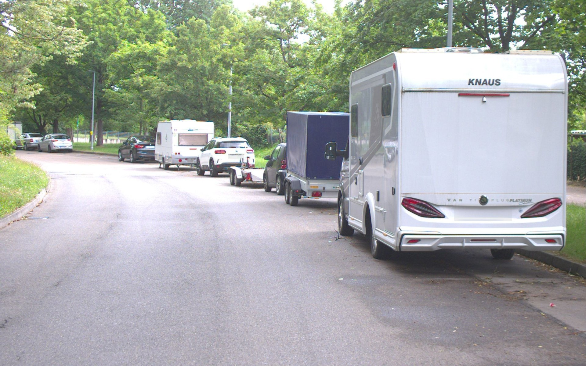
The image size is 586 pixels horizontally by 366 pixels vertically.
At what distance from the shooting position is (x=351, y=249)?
16.1 m

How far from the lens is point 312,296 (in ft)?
36.2

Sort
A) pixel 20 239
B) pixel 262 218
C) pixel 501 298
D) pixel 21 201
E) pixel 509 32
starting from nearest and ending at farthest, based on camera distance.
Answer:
pixel 501 298, pixel 20 239, pixel 262 218, pixel 21 201, pixel 509 32

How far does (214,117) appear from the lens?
204 feet

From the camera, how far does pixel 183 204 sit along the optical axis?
2641 cm

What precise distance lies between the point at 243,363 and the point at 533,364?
213 centimetres

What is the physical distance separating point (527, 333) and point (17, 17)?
74.0 ft

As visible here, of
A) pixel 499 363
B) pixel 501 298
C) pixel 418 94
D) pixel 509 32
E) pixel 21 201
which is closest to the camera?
pixel 499 363

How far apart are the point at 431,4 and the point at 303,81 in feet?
56.8

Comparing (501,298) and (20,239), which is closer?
(501,298)

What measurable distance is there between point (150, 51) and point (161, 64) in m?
1.79

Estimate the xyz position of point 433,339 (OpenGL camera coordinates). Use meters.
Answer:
(1.18, -1.32, -8.63)

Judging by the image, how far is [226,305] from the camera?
34.3 feet

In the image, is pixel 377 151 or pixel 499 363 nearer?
pixel 499 363

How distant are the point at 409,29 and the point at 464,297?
13.6m

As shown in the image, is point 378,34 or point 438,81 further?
point 378,34

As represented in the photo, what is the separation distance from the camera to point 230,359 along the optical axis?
770cm

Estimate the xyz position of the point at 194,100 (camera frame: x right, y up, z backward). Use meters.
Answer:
(-5.76, 4.67, -62.51)

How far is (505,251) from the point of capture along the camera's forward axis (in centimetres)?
1507

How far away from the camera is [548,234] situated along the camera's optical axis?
42.2ft

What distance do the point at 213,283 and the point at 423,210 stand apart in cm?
277

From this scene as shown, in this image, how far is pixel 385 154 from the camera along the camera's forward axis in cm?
1425

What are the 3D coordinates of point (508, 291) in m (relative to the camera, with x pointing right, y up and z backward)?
(2.43, -1.25, -11.71)
